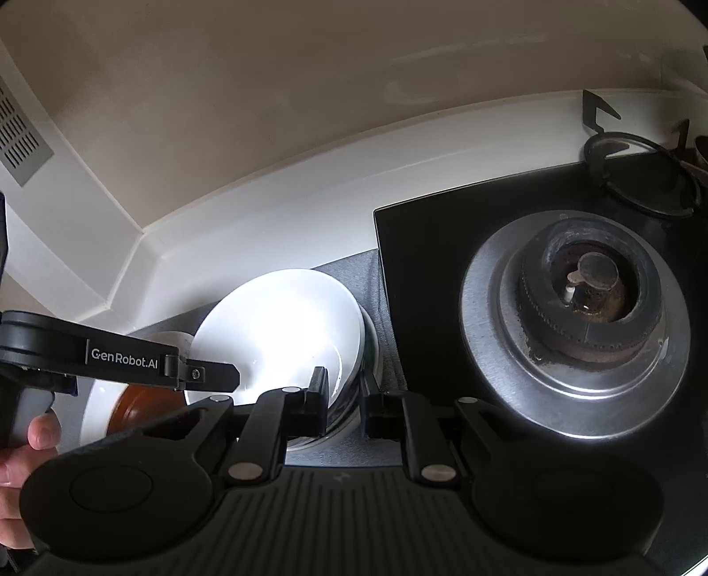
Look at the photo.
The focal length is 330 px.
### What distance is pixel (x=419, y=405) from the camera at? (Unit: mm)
87 mm

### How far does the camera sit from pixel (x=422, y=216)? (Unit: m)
0.320 m

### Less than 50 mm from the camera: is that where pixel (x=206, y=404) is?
No

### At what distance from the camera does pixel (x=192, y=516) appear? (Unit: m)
0.041 m

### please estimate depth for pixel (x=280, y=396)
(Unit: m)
0.094 m

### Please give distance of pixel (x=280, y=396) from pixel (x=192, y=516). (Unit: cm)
5.4 cm

